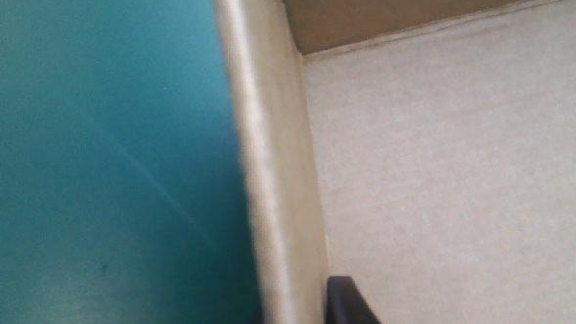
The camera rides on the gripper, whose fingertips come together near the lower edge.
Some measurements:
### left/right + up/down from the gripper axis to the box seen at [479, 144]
Right 5.3 centimeters, up 2.9 centimeters.

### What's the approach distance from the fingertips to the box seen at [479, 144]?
4.8 centimeters.

